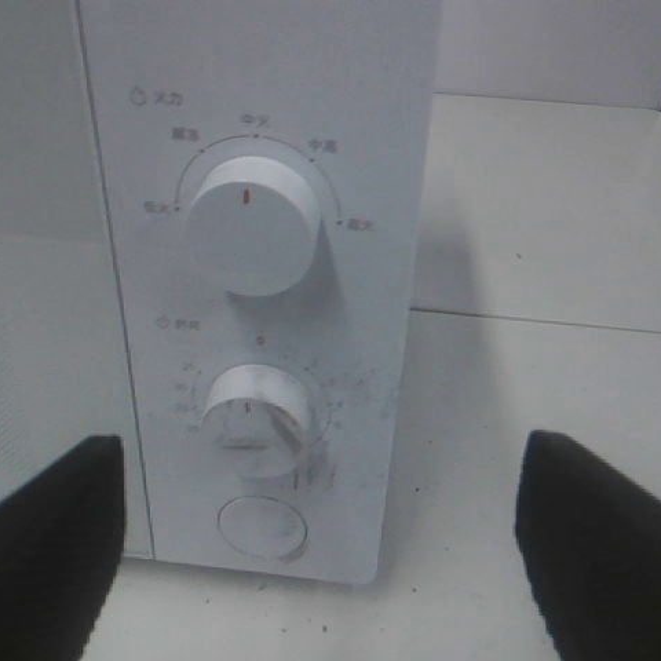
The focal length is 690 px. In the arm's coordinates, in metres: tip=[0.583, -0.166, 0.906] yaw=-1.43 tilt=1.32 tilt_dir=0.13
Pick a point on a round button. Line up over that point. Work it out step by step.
Round button: at (263, 526)
Where the gripper would land: below the image
Offset right in the image ~ -0.011 m
Offset up in the image ~ 0.093 m
Image right, in the arm's axes = (cos(yaw), sin(yaw)) = (cos(-1.43), sin(-1.43)) = (0.140, -0.990)
Image up, in the arm's axes = (-sin(yaw), cos(yaw)) = (0.990, 0.140)
Move = offset right * image right + offset up * image up = -0.011 * (0.140, -0.990) + 0.093 * (0.990, 0.140) = (0.091, 0.024) m
New position = tip + move = (0.583, -0.166) + (0.091, 0.024) = (0.674, -0.142) m
Length of the move = sqrt(0.091**2 + 0.024**2) = 0.094 m
Lined up before the move (within 0.02 m)? 0.094 >= 0.02, so no
